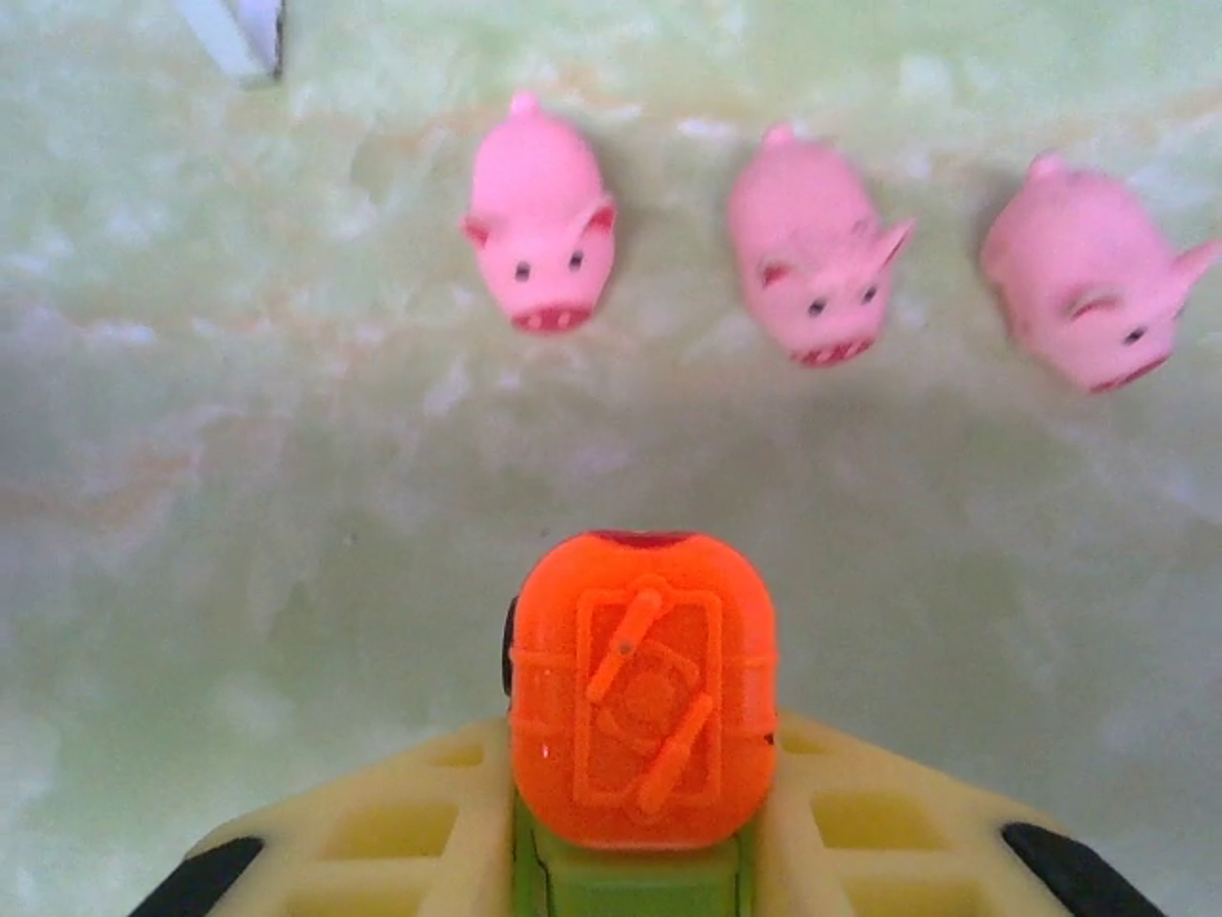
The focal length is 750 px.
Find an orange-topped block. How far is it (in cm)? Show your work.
Position in the image: (642, 698)
Endpoints: (643, 533), (643, 849)
Apparent span = 849 − 533 = 316 px
Physical span ≈ 2.6 cm
Distance from the camera = focal length × physical span / apparent span = 750 × 2.6 / 316 = 6.2 cm
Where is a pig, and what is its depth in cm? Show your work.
Position in the image: (1093, 285)
Endpoints: (994, 222), (1176, 330)
Apparent span = √((1176 − 994)² + (330 − 222)²) = 212 px
Physical span ≈ 4.2 cm
Distance from the camera = focal length × physical span / apparent span = 750 × 4.2 / 212 = 14.9 cm
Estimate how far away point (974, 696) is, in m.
0.15
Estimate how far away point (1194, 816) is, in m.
0.14
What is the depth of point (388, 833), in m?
0.07
